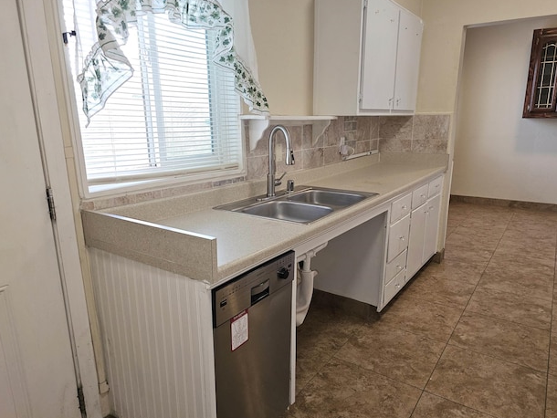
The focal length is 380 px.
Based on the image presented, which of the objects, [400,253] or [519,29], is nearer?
[400,253]

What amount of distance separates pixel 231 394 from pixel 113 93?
1.17m

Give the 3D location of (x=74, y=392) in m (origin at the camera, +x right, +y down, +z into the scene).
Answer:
(-0.80, 0.72, 1.51)

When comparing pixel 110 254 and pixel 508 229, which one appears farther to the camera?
pixel 508 229

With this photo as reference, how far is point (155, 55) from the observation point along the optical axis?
1.68m

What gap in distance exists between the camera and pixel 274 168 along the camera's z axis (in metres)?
2.16

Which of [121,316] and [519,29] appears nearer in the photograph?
[121,316]

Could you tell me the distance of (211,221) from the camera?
5.61 feet

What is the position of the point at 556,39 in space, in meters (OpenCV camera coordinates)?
(3.56, -2.17, 4.89)

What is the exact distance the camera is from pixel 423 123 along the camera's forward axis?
3.49 m

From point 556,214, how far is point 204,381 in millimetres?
5891

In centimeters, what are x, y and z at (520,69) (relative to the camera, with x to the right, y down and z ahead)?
(341, -196, 538)

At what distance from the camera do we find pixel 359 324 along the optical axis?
2.55m

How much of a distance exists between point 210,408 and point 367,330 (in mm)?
1463

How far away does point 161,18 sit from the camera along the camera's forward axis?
169 cm

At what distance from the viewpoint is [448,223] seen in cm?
503

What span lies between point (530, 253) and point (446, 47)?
7.30ft

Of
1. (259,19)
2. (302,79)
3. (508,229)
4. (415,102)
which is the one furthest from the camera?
(508,229)

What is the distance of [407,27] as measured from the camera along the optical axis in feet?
9.67

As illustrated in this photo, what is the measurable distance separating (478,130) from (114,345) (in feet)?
19.6

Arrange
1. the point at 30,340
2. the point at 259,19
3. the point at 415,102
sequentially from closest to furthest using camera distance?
the point at 30,340 → the point at 259,19 → the point at 415,102

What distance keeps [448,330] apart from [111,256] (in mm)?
2087

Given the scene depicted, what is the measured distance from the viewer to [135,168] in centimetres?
167
